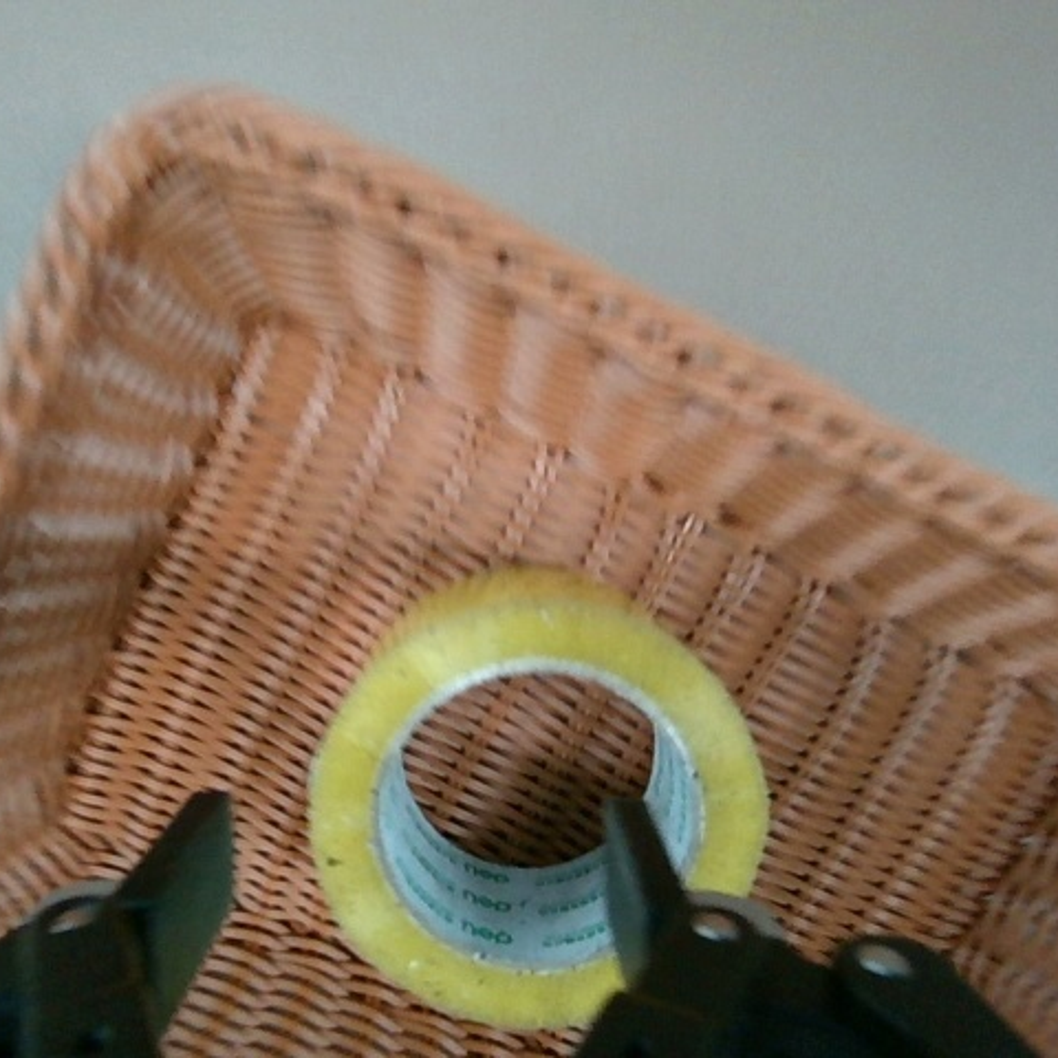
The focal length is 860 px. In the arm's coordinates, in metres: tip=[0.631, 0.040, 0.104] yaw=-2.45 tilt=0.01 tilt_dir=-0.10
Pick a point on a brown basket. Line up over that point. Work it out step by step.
Brown basket: at (300, 391)
Where the gripper would land: (442, 715)
Offset right in the picture ≈ -0.038 m
Offset up in the picture ≈ 0.099 m
Picture right, in the arm's axes = (cos(yaw), sin(yaw)) = (cos(-2.45), sin(-2.45)) = (-0.770, -0.638)
Picture up, in the arm's axes = (-sin(yaw), cos(yaw)) = (0.638, -0.770)
Move = offset right * picture right + offset up * picture up = -0.038 * (-0.770, -0.638) + 0.099 * (0.638, -0.770) = (0.092, -0.052) m
Target = tip + move = (0.631, 0.040) + (0.092, -0.052) = (0.723, -0.012) m
Distance to move = sqrt(0.092^2 + (-0.052)^2) = 0.106 m
Lined up before the move (within 0.02 m)? 0.106 >= 0.02, so no
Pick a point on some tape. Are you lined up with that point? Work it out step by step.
Tape: at (497, 942)
Where the gripper would land: (442, 715)
Offset right in the picture ≈ 0.015 m
Offset up in the picture ≈ -0.049 m
Picture right, in the arm's axes = (cos(yaw), sin(yaw)) = (cos(-2.45), sin(-2.45)) = (-0.770, -0.638)
Picture up, in the arm's axes = (-sin(yaw), cos(yaw)) = (0.638, -0.770)
Move = offset right * picture right + offset up * picture up = 0.015 * (-0.770, -0.638) + (-0.049) * (0.638, -0.770) = (-0.043, 0.028) m
Target = tip + move = (0.631, 0.040) + (-0.043, 0.028) = (0.588, 0.068) m
Distance to move = sqrt((-0.043)^2 + 0.028^2) = 0.051 m
Lined up (within 0.02 m)? 0.051 >= 0.02, so no
